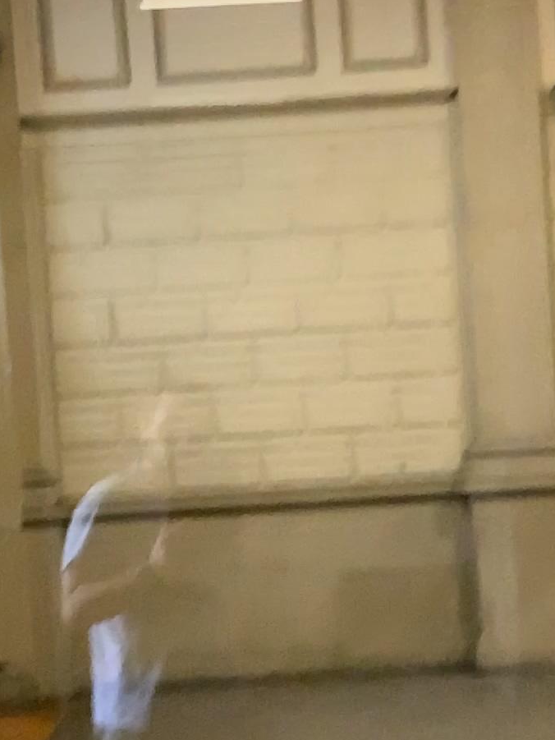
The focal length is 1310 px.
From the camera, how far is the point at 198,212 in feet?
5.19

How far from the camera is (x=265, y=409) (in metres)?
1.60

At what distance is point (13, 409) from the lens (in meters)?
1.61

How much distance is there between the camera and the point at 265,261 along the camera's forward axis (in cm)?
159

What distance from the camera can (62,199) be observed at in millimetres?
1593

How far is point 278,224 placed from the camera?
1594 millimetres

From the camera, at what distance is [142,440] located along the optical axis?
1584 mm

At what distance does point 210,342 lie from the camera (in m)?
1.59

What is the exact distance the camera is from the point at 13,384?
160 centimetres
